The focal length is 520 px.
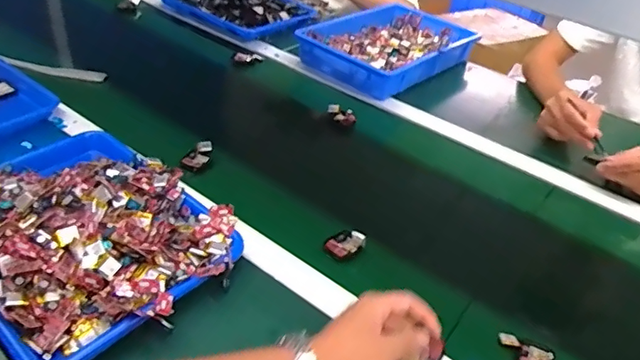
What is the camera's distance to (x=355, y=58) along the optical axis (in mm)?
1005

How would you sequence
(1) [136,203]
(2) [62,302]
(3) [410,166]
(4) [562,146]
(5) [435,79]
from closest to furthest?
(2) [62,302]
(1) [136,203]
(3) [410,166]
(4) [562,146]
(5) [435,79]

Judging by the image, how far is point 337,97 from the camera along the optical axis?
1188mm

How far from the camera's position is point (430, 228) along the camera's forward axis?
815 millimetres

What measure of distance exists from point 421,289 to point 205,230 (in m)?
0.27

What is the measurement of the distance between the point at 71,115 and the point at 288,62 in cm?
42.7

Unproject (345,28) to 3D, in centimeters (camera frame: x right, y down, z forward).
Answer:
(5.6, -32.3, 109.3)

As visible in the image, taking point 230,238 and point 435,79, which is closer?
point 230,238

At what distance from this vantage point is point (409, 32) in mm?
1192

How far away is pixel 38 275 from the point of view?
0.52 metres

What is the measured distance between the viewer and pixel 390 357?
0.46 meters

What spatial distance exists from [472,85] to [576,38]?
0.710ft

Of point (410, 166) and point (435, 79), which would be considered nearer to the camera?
point (410, 166)

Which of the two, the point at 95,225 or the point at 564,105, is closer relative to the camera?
the point at 95,225

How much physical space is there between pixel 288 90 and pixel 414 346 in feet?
2.60

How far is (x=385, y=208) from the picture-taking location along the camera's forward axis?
2.641 ft

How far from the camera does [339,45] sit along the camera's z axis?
1.05 metres

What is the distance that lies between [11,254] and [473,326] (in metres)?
0.49

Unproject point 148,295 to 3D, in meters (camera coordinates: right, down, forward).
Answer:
(-0.172, 0.116, 0.526)

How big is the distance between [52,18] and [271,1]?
669 mm

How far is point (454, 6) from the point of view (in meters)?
2.71

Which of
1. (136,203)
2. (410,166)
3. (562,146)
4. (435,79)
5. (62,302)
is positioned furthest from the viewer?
(435,79)

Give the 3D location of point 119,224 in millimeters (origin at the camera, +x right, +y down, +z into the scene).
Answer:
(-215, 47, 561)
